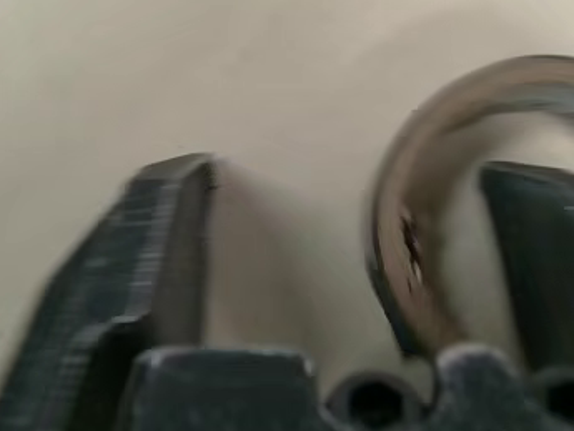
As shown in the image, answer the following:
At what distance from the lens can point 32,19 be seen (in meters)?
0.118

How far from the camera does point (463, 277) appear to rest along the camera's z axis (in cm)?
10.6

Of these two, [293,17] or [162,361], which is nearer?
[162,361]

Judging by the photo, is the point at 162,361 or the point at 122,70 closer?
the point at 162,361

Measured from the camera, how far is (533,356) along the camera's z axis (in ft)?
0.284

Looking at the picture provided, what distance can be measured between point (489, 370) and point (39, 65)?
9.3 centimetres

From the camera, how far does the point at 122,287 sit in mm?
68

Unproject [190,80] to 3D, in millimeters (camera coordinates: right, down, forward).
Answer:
(-17, -24, 114)

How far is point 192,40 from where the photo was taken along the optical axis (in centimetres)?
11.6

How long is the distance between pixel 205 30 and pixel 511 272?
0.066m

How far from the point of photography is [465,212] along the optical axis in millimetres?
109

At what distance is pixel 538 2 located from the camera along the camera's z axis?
4.39 inches

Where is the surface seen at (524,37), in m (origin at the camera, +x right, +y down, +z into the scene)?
(0.041, -0.031, 0.110)

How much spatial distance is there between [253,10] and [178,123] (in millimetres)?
25

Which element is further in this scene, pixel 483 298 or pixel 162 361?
pixel 483 298

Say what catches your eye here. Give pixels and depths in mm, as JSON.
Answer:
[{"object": "small dark tape roll", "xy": [544, 97], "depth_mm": 106}]

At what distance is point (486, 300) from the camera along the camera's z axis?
10.4 centimetres
